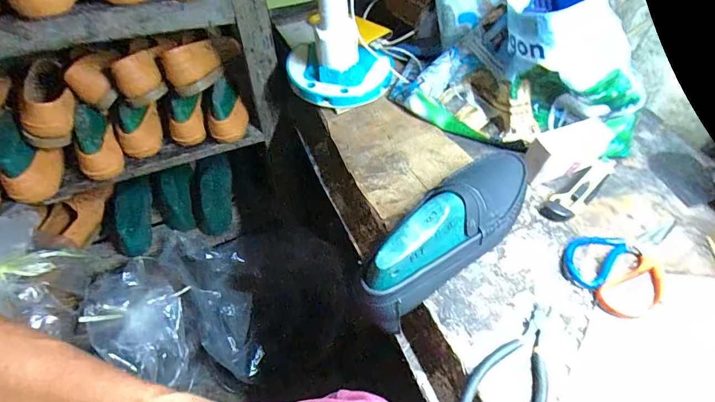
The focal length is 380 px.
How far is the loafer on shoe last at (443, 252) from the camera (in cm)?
43.7
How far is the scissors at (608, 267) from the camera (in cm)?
46.5
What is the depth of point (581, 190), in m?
0.519
